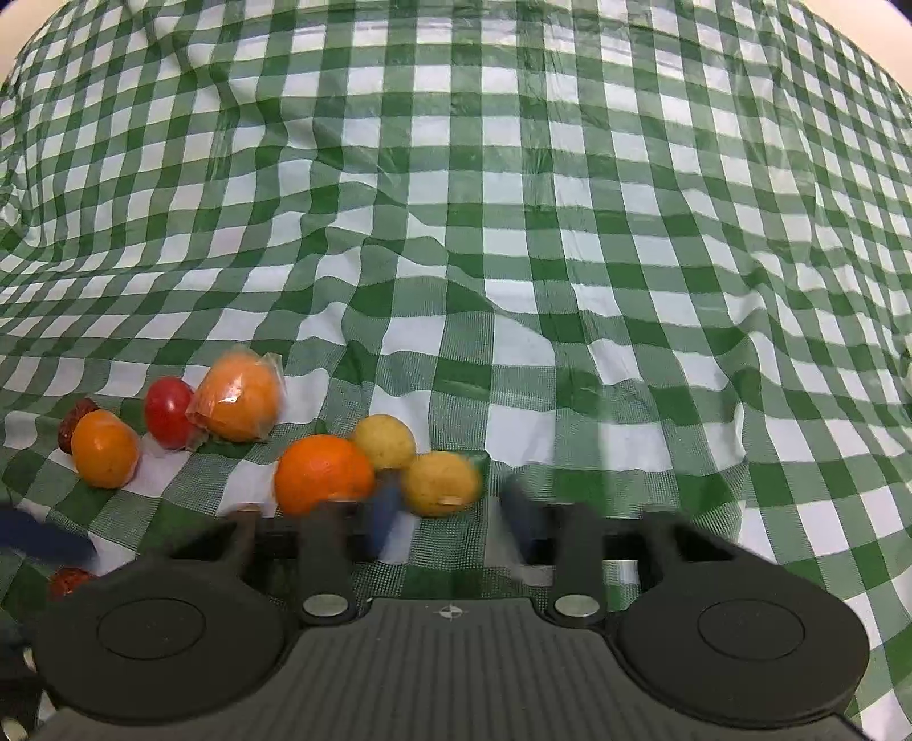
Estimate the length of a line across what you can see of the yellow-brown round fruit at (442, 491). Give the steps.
Physical size ≈ 2.3 cm
Edge pixels: (442, 451), (442, 515)
Apparent size = 515 − 451 = 64 px
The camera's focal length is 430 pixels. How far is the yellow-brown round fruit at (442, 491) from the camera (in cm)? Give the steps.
Distance from the camera = focal length × physical size / apparent size = 430 × 2.3 / 64 = 15.5 cm
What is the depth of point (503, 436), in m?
0.183
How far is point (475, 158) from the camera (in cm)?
32.8
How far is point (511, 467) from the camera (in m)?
0.170
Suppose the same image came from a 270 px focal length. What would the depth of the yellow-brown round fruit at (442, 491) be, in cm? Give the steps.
Distance from the camera = focal length × physical size / apparent size = 270 × 2.3 / 64 = 9.7 cm
